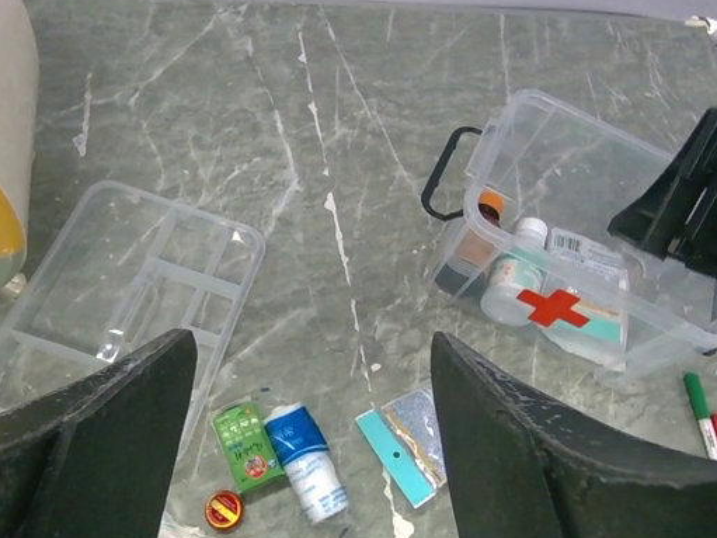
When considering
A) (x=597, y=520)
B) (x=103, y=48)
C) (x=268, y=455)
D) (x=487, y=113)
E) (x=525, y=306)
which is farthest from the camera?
(x=487, y=113)

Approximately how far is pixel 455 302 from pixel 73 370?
1.049 ft

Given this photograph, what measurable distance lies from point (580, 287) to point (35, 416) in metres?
0.384

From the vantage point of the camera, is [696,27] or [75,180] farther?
[696,27]

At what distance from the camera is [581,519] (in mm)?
62

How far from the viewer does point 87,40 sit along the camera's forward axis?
0.556 meters

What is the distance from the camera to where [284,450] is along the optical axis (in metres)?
0.383

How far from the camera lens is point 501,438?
3.51 inches

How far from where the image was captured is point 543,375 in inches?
19.12

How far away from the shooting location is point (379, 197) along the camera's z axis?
0.540 meters

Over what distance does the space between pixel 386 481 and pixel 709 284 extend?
30.7 cm

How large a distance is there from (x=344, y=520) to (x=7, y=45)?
15.42 inches

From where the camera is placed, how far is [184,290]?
450 millimetres

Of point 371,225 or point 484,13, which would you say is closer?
point 371,225

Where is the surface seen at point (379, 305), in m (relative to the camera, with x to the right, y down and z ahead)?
(0.018, 0.032, 0.483)

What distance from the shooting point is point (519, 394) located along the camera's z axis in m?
0.101

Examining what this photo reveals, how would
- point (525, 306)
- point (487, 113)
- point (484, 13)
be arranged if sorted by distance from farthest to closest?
point (484, 13)
point (487, 113)
point (525, 306)

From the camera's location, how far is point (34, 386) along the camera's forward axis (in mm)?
387

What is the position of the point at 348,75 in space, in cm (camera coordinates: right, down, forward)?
(-1.1, -21.4, 61.1)

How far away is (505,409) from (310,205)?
439 mm

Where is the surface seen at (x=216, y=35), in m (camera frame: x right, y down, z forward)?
(-0.156, -0.255, 0.597)

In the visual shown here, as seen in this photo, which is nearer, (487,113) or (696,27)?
(487,113)

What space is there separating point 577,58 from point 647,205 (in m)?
0.386
